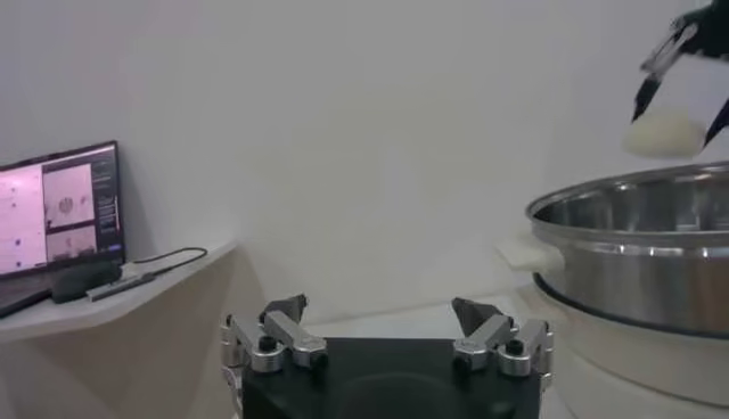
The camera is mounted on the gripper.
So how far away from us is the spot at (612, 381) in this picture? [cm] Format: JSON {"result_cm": 32.0}
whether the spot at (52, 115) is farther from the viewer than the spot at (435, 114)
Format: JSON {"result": true}
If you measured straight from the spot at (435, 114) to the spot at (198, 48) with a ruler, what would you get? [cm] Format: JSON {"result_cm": 49.0}
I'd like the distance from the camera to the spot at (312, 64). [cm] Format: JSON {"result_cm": 72.0}
